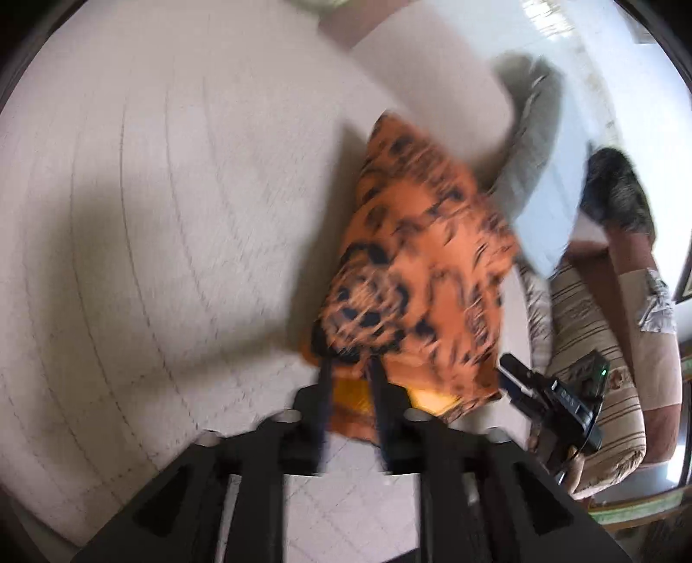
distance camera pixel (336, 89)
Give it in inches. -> about 11.2 inches
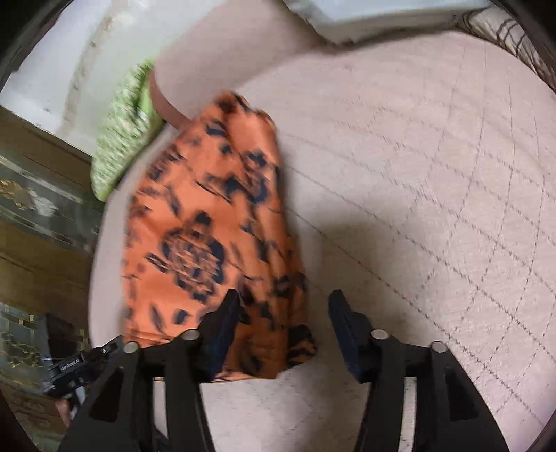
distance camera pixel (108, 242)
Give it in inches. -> about 21.2 inches
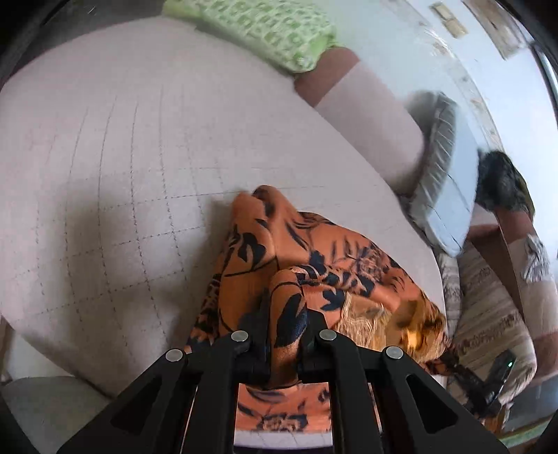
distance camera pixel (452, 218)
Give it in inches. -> about 25.3 inches
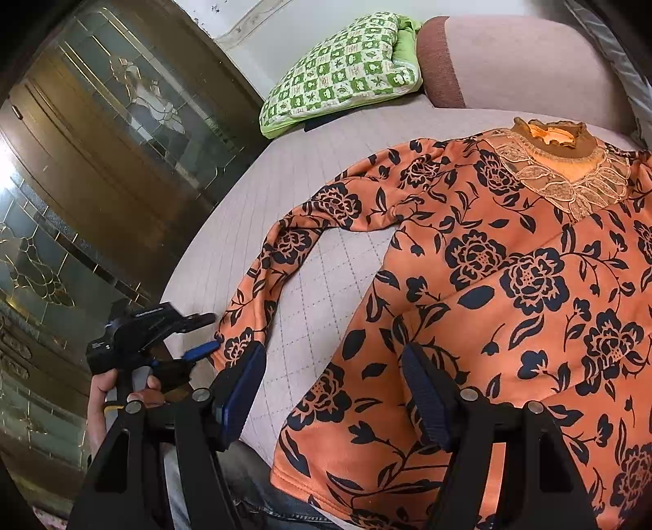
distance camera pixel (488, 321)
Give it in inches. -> about 6.6 inches
